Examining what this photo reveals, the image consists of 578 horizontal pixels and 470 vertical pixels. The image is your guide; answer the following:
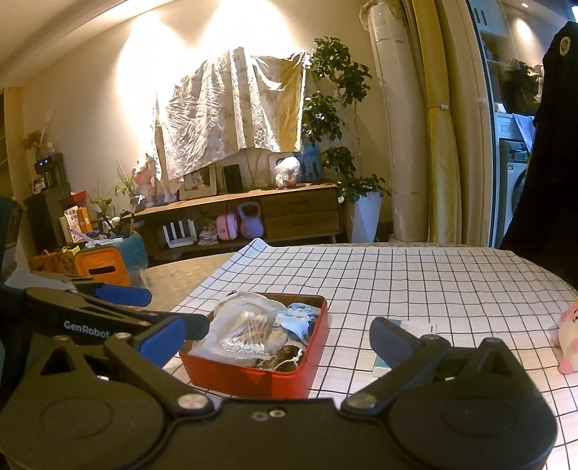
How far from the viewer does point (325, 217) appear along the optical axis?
1.911 meters

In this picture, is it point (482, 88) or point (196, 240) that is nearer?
point (482, 88)

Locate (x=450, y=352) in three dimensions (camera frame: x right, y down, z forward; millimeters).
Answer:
(52, 37, 76)

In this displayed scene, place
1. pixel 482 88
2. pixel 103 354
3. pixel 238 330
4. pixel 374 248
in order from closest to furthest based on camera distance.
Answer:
1. pixel 103 354
2. pixel 238 330
3. pixel 374 248
4. pixel 482 88

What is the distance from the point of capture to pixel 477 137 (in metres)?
1.347

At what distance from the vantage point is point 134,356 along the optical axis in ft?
0.222

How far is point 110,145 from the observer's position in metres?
2.114

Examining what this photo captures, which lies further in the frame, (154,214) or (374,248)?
(154,214)

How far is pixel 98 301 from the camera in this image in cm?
13.9

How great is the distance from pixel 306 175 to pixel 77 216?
83.51 inches

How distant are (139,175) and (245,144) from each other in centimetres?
94.8

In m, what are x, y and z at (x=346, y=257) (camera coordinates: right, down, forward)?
(0.153, 0.059, 0.743)

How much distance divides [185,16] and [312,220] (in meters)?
2.005

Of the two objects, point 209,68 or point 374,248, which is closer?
point 374,248

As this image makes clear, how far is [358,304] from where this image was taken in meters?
0.525

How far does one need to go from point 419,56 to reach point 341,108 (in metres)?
0.673

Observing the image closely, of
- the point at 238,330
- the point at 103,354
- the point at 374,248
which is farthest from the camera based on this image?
the point at 374,248

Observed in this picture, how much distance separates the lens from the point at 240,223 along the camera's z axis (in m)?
2.007

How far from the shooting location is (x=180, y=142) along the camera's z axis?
2014mm

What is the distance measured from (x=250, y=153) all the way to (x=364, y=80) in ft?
3.294

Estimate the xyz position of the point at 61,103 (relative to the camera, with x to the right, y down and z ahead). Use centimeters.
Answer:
(-231.3, -141.7, 201.9)

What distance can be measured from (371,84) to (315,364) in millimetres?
1918

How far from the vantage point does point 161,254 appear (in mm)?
2124
